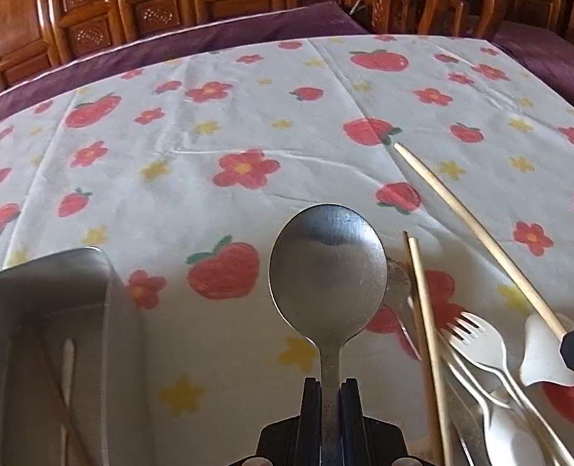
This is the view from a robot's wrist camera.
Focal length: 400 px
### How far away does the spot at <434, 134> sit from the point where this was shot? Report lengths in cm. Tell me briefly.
The distance between the lens and the spot at <434, 134> is 36.0 cm.

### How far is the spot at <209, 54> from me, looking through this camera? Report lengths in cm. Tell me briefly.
Relative to the camera, the spot at <209, 54> sits at a depth of 53.7 cm.

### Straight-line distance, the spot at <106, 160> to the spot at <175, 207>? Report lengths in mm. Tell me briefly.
Measured point to point, the spot at <106, 160> and the spot at <175, 207> are 125 mm apart.

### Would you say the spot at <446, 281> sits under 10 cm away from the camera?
no

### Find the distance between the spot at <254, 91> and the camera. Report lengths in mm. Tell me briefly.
Seen from the camera, the spot at <254, 91> lies at a depth of 435 mm.

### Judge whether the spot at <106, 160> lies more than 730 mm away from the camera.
no

